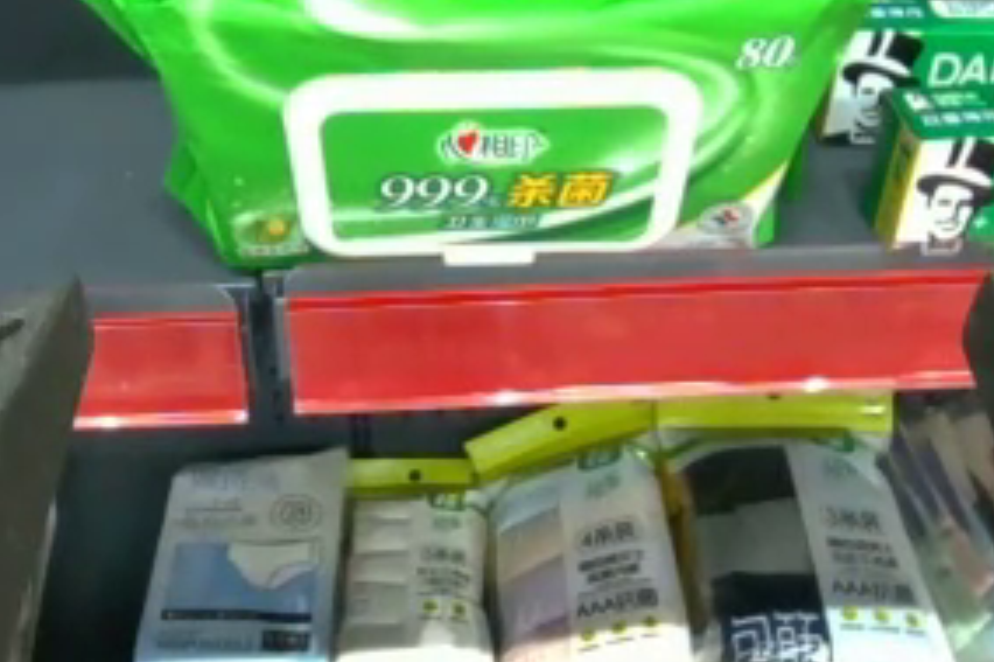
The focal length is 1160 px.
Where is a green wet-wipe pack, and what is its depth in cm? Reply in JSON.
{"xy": [488, 85], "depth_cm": 30.7}
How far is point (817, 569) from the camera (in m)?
0.68
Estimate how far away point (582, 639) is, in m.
0.69
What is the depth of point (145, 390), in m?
0.38
